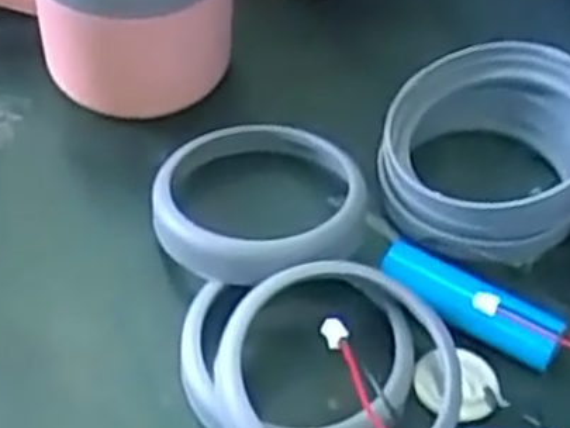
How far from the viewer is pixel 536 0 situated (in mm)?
355

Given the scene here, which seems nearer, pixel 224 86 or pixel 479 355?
pixel 479 355

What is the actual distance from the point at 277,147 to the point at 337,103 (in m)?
0.032

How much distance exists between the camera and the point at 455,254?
27.2 centimetres

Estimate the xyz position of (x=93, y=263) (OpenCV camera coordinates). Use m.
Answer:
(-0.052, 0.014, 0.273)

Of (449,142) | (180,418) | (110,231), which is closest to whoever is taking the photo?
(180,418)

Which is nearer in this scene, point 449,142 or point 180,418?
point 180,418

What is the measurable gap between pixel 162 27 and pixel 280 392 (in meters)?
0.103

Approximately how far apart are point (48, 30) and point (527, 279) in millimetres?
151

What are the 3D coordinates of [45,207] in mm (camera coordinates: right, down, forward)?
(-68, -2, 285)

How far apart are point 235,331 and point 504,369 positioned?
0.234 feet

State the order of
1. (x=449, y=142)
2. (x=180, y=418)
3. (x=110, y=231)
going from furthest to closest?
(x=449, y=142) > (x=110, y=231) > (x=180, y=418)

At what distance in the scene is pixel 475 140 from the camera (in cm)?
31.0

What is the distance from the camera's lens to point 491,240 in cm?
26.8

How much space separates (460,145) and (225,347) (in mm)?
113

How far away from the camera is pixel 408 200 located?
26.6cm

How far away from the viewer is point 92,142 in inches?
11.78

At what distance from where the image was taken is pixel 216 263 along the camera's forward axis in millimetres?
258

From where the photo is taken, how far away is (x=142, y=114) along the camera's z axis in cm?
30.8

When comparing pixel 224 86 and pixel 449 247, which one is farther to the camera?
pixel 224 86

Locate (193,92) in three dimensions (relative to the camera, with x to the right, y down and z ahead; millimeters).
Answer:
(-28, -37, 307)

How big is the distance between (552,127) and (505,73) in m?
0.025

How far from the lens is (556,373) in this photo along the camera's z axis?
0.257 metres
